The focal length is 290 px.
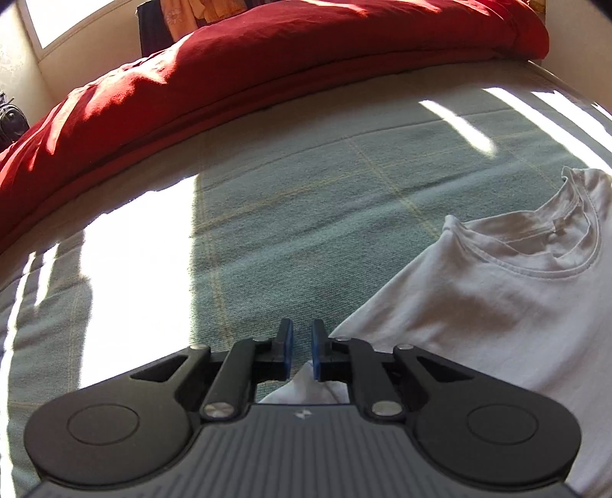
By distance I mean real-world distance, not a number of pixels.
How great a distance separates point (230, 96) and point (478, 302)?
1.302 ft

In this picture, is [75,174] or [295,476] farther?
[75,174]

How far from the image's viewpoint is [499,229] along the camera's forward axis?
0.561 ft

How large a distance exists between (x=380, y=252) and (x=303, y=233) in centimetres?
6.0

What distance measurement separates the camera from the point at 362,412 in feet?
0.20

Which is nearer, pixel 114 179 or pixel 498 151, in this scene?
pixel 498 151

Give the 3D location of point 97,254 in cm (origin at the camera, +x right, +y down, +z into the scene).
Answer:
(-22.5, -0.5, 25.3)

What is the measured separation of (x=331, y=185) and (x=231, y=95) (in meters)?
0.25

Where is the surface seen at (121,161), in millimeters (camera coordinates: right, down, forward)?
(-277, -148, 351)

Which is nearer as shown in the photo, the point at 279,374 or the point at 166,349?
the point at 279,374

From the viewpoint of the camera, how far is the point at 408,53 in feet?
1.25

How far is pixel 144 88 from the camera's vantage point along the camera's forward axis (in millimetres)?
315

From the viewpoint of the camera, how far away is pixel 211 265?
213 millimetres

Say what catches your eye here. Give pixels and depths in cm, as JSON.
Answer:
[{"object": "green bedspread", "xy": [306, 215], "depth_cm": 22.5}, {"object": "red duvet", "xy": [268, 64], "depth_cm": 34.3}]

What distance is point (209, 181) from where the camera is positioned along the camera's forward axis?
0.928 feet

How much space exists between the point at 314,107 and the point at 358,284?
0.27 meters

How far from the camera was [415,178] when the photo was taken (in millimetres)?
227

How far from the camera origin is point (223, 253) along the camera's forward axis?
0.22 metres
